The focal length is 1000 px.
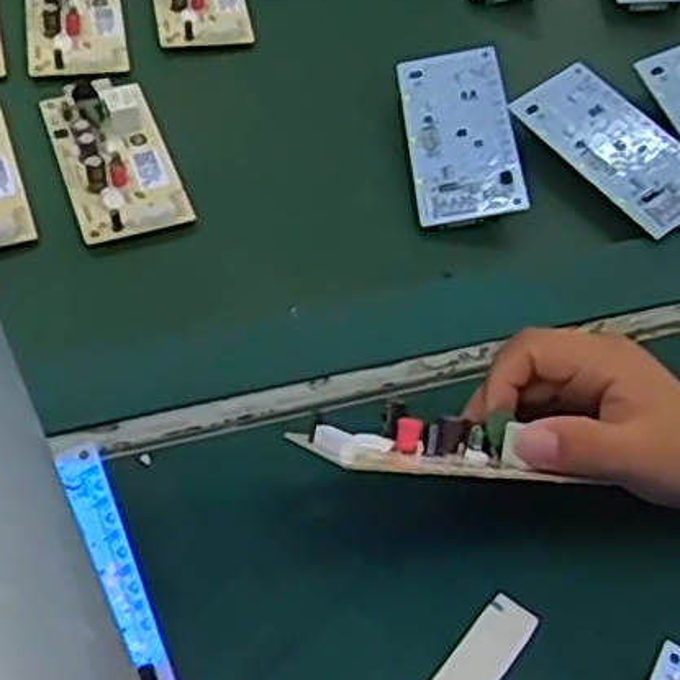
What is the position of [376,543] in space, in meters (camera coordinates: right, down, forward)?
(0.014, 0.081, 0.400)

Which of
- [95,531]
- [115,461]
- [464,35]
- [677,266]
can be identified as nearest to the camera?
[95,531]

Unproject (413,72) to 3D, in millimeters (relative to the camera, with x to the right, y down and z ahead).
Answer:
(41, -150, 554)

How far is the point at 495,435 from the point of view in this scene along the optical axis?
38.3 centimetres

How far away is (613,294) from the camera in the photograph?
48.7cm

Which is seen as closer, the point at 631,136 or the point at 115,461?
the point at 115,461

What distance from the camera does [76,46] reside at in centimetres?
56.9

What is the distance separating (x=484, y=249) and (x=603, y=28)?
0.223 meters

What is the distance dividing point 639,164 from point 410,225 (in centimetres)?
12.7

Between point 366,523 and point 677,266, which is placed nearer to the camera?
point 366,523

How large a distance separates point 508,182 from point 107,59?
0.790 feet

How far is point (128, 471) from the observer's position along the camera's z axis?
416mm

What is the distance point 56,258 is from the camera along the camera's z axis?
19.13 inches

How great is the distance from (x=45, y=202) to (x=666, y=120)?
0.337m

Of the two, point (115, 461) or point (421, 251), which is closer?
point (115, 461)

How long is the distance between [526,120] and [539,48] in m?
0.117

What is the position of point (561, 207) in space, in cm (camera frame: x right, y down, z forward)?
(11.5, -6.9, 51.4)

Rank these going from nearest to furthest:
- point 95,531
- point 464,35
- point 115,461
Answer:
1. point 95,531
2. point 115,461
3. point 464,35

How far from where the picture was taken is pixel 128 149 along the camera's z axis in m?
0.525

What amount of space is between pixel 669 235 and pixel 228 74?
265 millimetres

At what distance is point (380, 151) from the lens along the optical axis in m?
0.538

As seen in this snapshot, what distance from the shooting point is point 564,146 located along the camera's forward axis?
0.537 metres

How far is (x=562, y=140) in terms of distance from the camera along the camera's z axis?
21.20 inches
